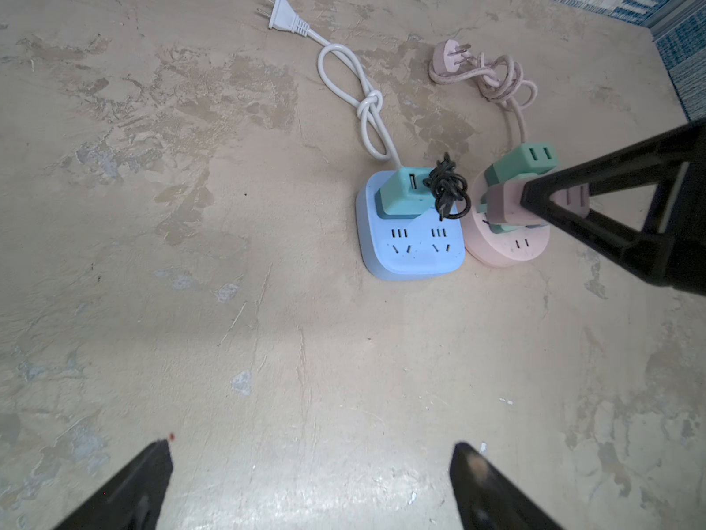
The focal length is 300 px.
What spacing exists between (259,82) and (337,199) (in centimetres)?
14.5

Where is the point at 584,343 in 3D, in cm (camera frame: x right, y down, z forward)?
(25.3, 8.1, 37.5)

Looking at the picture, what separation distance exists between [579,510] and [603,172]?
1.014 feet

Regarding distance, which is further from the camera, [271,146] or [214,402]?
[271,146]

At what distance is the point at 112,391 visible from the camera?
197mm

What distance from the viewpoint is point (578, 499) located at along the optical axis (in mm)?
321

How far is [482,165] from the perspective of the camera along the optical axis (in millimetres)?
387

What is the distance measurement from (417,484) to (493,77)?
424 mm

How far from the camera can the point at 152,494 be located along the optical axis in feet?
0.245

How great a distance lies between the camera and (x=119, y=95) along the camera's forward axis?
0.244 meters

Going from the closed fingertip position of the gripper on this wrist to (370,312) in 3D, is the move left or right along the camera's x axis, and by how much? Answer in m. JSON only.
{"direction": "right", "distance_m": 0.028}

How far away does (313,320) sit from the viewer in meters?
0.264

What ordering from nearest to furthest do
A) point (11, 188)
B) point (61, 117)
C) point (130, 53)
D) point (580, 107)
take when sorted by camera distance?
point (11, 188) → point (61, 117) → point (130, 53) → point (580, 107)

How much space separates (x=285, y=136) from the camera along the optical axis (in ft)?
0.973

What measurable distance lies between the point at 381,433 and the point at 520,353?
0.569 feet

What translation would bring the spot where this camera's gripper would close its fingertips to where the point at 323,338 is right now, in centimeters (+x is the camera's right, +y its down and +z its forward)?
(-1.4, 1.3, 17.0)

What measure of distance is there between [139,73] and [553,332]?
1.638 ft

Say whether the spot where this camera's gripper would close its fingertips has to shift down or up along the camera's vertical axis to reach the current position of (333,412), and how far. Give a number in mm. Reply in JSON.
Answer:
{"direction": "down", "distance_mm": 68}

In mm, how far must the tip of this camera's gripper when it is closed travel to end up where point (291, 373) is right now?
162

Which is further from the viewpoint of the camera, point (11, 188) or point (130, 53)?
point (130, 53)

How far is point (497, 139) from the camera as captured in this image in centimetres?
40.8

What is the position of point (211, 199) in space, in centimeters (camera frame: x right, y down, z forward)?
(-13.1, -5.6, 25.5)

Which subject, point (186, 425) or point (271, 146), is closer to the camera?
point (186, 425)

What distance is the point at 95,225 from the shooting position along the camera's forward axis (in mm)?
215

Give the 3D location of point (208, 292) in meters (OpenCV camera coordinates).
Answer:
(-0.123, 0.022, 0.236)

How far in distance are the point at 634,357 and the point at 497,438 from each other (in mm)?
216

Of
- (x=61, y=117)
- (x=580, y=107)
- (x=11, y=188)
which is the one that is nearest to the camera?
(x=11, y=188)
